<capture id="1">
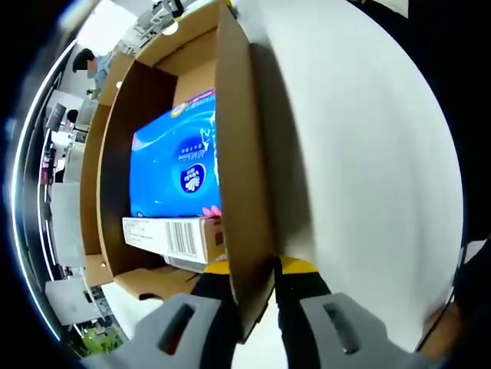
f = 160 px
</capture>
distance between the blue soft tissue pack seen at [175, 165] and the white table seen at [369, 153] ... 16.1 cm
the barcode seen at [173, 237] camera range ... 9.7 cm
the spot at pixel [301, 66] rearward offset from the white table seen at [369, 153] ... 2.5 cm
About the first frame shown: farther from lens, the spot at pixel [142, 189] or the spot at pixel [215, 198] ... the spot at pixel [142, 189]
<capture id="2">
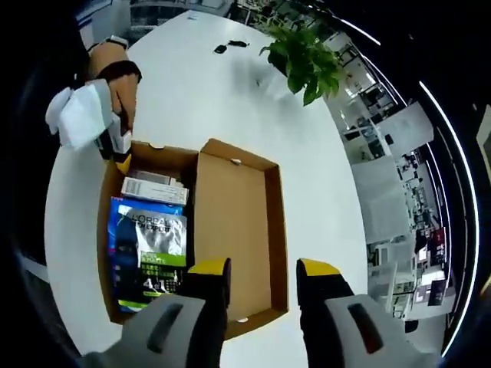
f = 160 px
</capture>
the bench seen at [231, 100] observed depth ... 47.5 cm
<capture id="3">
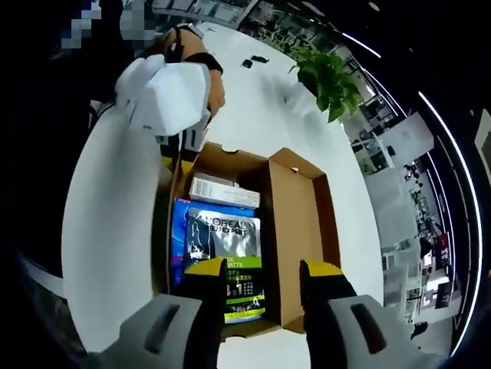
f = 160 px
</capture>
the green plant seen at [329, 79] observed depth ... 46.1 cm
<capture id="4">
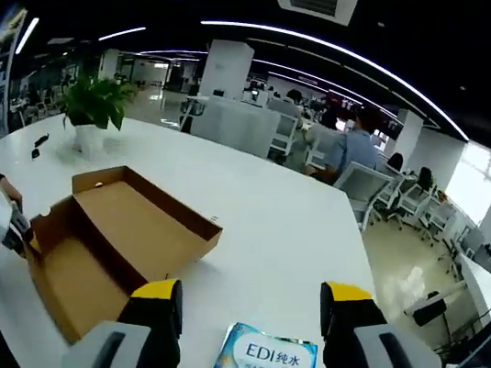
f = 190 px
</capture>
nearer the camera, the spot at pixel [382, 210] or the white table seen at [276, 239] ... the white table seen at [276, 239]
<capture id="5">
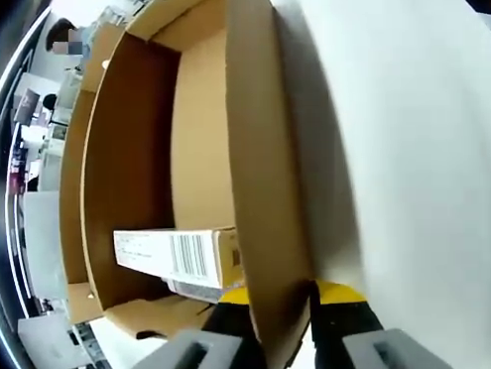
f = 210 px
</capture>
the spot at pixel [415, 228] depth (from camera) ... 9.8 cm
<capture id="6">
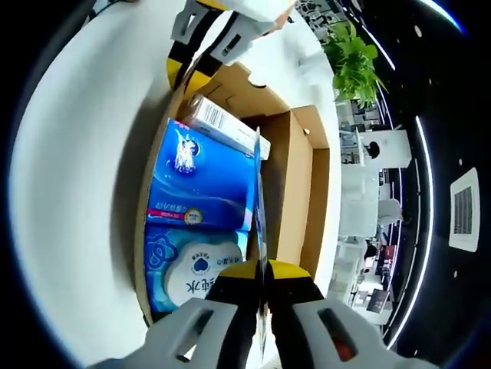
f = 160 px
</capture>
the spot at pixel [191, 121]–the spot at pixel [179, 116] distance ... 5.4 cm
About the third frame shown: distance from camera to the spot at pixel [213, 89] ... 17.7 cm
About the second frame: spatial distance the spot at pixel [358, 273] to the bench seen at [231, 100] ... 86.9 cm
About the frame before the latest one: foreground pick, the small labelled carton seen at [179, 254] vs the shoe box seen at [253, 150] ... the shoe box
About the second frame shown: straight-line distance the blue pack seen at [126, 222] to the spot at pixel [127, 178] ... 7.3 cm
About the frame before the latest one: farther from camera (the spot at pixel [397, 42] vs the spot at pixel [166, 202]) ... the spot at pixel [166, 202]
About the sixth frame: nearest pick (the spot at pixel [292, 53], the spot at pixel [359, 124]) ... the spot at pixel [292, 53]
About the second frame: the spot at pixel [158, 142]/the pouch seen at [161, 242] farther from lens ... the spot at pixel [158, 142]
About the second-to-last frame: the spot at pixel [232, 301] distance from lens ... 8.6 cm
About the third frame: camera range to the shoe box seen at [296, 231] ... 28.0 cm
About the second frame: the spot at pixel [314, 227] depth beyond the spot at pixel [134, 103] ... 32.8 cm
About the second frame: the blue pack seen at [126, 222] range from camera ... 18.7 cm
